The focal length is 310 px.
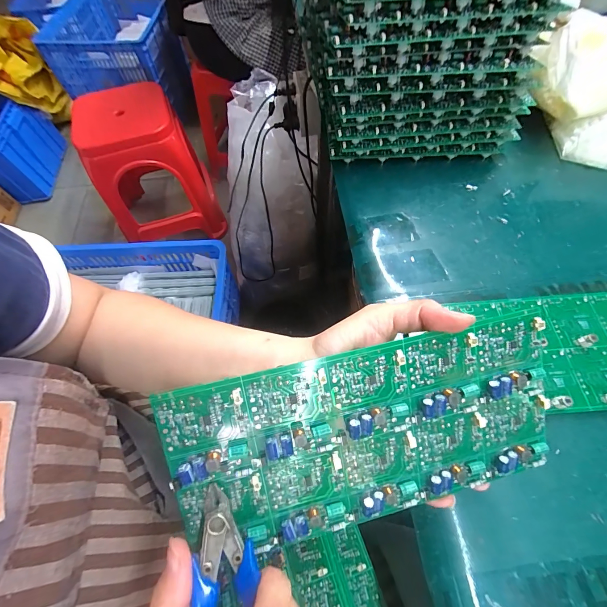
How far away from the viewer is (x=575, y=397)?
0.861 ft

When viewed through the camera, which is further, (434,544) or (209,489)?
(434,544)

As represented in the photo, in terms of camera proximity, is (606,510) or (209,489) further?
(606,510)

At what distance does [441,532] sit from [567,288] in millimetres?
264

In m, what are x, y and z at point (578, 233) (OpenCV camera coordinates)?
(0.309, -0.079, 0.346)

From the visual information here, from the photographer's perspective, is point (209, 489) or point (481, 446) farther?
point (481, 446)

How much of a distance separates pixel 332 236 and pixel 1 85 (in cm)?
138.7

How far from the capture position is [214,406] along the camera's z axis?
0.522ft

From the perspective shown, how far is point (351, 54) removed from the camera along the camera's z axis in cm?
30.1

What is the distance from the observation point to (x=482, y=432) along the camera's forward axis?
19.2cm

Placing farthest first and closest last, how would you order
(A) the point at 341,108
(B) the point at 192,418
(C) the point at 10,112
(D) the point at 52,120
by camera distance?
(D) the point at 52,120 → (C) the point at 10,112 → (A) the point at 341,108 → (B) the point at 192,418

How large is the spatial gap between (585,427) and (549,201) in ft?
0.84

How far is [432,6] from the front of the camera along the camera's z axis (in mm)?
293

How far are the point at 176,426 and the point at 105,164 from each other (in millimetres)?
1020

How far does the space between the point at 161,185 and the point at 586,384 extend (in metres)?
1.60

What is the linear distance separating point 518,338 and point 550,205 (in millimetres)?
278

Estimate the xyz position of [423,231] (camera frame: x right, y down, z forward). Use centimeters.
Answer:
(13.8, -8.3, 35.5)

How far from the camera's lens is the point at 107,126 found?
91.0 cm

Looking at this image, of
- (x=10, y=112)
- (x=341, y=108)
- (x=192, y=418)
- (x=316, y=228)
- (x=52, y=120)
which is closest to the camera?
(x=192, y=418)

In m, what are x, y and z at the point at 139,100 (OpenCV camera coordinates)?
(-0.495, -0.616, 0.932)

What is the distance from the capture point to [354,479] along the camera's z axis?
0.18 metres

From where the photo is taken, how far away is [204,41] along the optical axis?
946mm

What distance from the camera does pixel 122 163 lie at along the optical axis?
0.91 m
